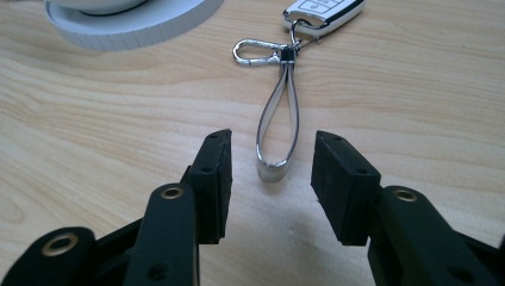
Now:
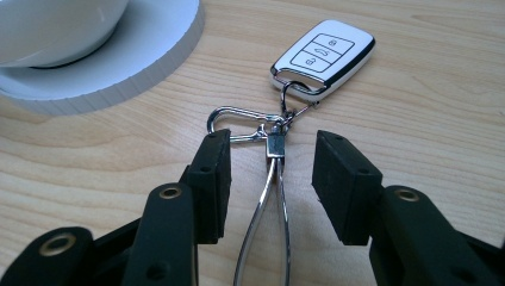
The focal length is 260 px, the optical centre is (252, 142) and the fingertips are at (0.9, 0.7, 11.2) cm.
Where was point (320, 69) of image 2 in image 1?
[322, 11]
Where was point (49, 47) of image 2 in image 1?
out of view
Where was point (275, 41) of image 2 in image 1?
[284, 2]
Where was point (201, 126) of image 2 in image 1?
[228, 56]
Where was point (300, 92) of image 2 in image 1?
[306, 28]
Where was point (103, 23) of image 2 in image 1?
out of view
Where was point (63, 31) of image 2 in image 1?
out of view
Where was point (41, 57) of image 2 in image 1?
[93, 3]
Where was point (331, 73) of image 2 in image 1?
[330, 14]
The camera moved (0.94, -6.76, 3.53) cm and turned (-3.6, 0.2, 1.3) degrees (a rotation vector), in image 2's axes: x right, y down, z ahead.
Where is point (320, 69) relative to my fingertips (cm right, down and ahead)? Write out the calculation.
Same point in image 1: (322, 11)
Lens distortion: small
With the camera's turn undone = (322, 11) rotated by (3.6, -0.2, -1.3) degrees = (320, -12)
Parallax in y = -12 - 69 = -81 px
Pixels from centre = -12 - 142 = -154 px
Depth = (focal length * move down - pixels from centre * move ahead) / parallax = (260 * (-6.76) - (-154) * 3.53) / (-81) = (-1757.6 - (-543.62)) / (-81) = -1213.98 / (-81) = 15.0 cm
Right of the camera = (x - centre x) * depth / focal length = (320 - 252) * 15.0 / 260 = 3.9 cm
Down from the camera = (y - centre y) * depth / focal length = (69 - 142) * 15.0 / 260 = -4.2 cm
Offset = (right, down, depth) - fingertips = (3.9, -4.2, 15.0) - (0.9, 0.7, 11.2) = (3.0, -4.9, 3.8) cm
If I closed now, would that point be between the fingertips? no
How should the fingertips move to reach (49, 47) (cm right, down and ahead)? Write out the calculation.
Same point in image 1: out of view, so can't triangulate
Depth by eye ~ 14.3 cm
Right of the camera ~ -11.3 cm
Down from the camera ~ -5.3 cm
Offset = (right, down, depth) - fingertips = (-11.3, -5.3, 14.3) - (0.9, 0.7, 11.2) = (-12.2, -6.0, 3.1) cm
If I closed now, would that point be between the fingertips? no
